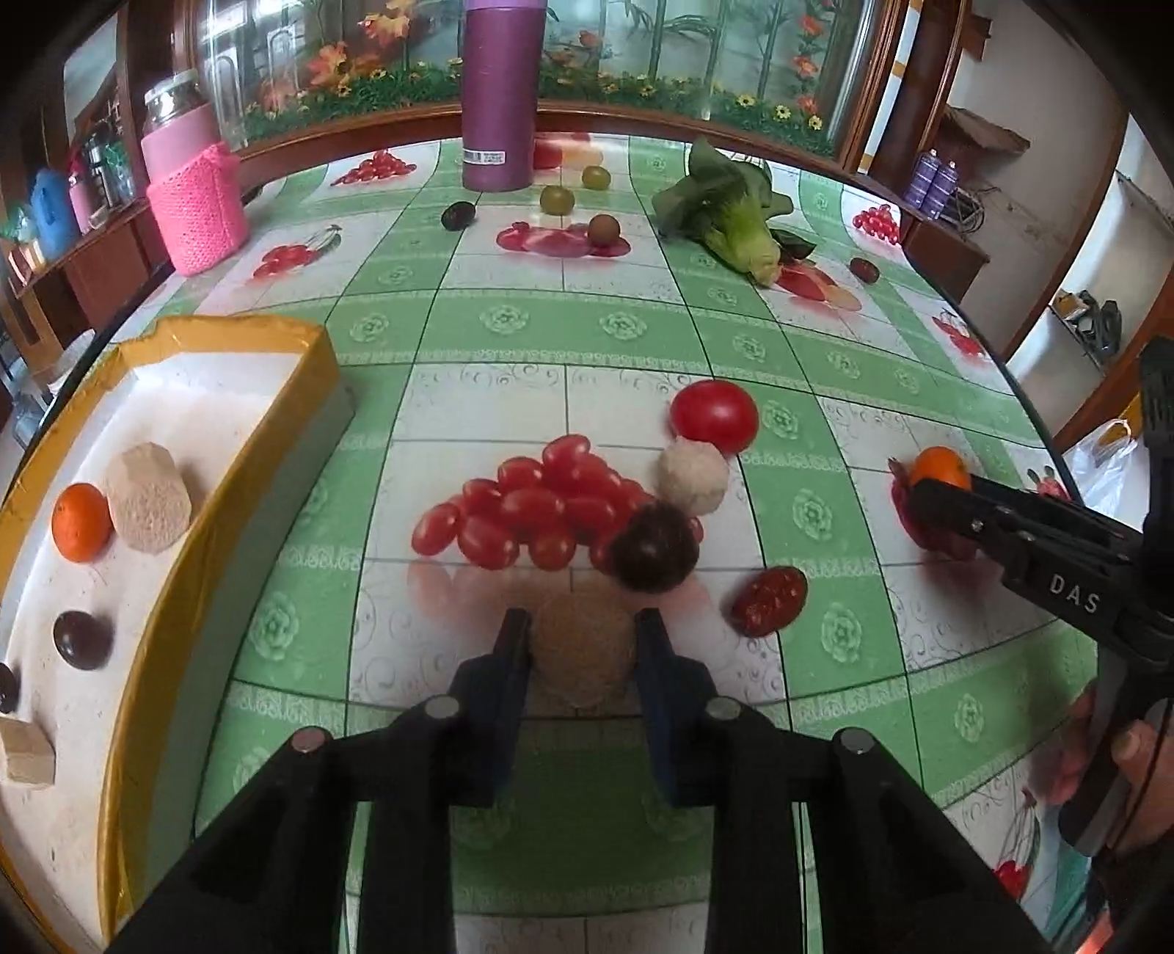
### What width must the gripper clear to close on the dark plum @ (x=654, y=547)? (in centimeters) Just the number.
2.4

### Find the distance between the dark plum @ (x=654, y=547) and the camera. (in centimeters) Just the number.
12.7

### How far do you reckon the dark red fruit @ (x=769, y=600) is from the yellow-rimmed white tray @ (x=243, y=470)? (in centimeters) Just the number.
15.8

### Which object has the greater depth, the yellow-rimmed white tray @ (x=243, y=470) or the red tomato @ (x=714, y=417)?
red tomato

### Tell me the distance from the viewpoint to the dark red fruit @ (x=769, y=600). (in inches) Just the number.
5.0

